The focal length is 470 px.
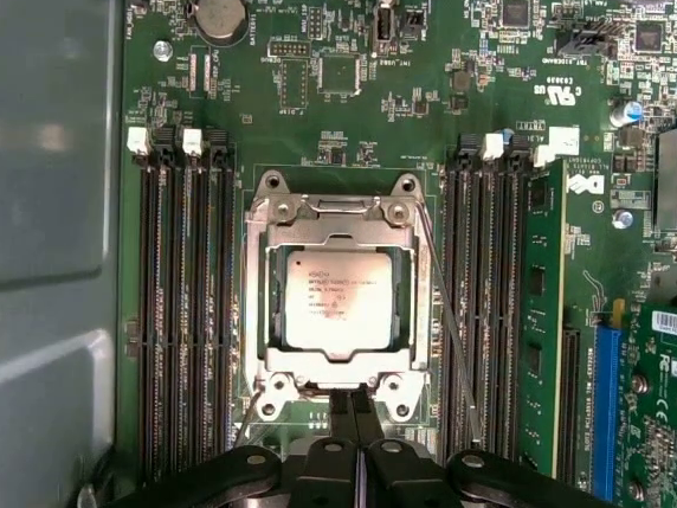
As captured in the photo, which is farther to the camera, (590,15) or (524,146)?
(590,15)

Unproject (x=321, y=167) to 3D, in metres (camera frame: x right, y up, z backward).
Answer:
(-0.007, 0.036, -0.196)

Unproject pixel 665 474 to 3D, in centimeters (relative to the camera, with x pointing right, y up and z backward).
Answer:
(11.6, -7.8, -16.7)

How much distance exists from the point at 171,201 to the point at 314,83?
0.077 m

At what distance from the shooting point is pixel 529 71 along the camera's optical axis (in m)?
0.201

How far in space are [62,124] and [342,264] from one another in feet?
0.362

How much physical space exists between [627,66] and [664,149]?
3.9 centimetres

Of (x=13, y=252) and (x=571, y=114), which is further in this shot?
(x=571, y=114)

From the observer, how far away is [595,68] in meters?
0.202

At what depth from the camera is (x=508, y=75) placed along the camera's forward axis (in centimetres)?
20.0

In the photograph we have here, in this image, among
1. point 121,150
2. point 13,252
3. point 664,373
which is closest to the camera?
point 13,252

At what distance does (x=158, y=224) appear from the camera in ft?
0.622

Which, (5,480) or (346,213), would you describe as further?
(346,213)

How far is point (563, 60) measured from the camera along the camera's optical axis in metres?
0.202

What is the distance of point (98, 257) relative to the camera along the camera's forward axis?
179mm

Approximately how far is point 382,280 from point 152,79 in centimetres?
12.6

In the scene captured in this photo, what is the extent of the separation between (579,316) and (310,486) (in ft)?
0.514

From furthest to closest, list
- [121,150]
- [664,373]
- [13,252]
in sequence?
[121,150] → [664,373] → [13,252]

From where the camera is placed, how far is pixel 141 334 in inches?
7.41

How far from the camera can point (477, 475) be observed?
10.6 cm

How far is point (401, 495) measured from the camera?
9.2 centimetres

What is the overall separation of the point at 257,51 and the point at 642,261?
18.8 cm

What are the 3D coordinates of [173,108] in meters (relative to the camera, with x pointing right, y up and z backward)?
(-0.068, 0.060, -0.192)
